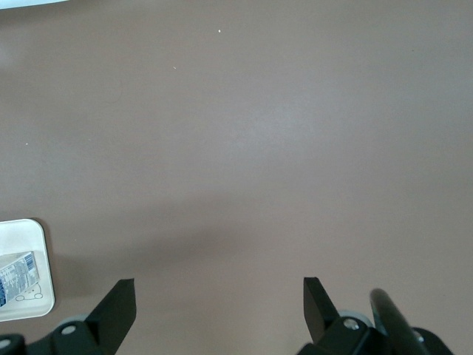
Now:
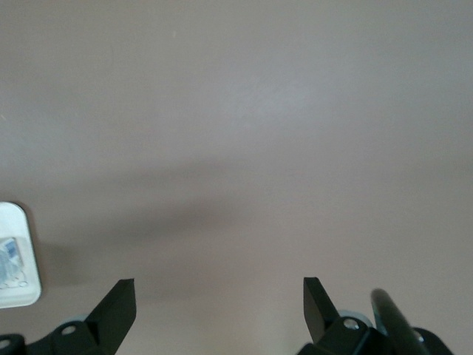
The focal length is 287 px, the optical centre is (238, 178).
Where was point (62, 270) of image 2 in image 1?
[74, 281]
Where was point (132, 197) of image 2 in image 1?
[139, 211]
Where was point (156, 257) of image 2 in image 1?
[161, 267]
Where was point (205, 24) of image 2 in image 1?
[202, 57]
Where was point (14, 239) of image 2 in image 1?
[32, 252]
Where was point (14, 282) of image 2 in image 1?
[30, 294]
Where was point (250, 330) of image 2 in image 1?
[252, 338]
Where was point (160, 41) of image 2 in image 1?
[163, 73]
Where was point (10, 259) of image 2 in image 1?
[28, 271]
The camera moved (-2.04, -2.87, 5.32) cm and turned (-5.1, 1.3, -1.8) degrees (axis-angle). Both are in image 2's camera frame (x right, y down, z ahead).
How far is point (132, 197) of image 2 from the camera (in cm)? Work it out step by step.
Match in image 1: (139, 211)
Lens distortion: small
With the camera's turn undone = (139, 211) rotated by (5.1, -1.3, 1.8) degrees = (132, 182)
Shift in y = 182 − 197 = -15 px
Pixels from centre = 182 − 178 = 4 px
Depth = (focal length × move down − pixels from centre × move ahead) / shift = (287 × (-2.87) − 4 × 5.32) / (-15) = (-823.69 − 21.28) / (-15) = -844.97 / (-15) = 56.3 cm
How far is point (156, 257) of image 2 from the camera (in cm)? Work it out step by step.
Match in image 1: (161, 267)
Lens distortion: small
With the camera's turn undone = (161, 267) rotated by (5.1, -1.3, 1.8) degrees = (153, 238)
Shift in y = 238 − 257 = -19 px
Pixels from centre = 238 − 178 = 60 px
Depth = (focal length × move down − pixels from centre × move ahead) / shift = (287 × (-2.87) − 60 × 5.32) / (-19) = (-823.69 − 319.2) / (-19) = -1142.89 / (-19) = 60.2 cm
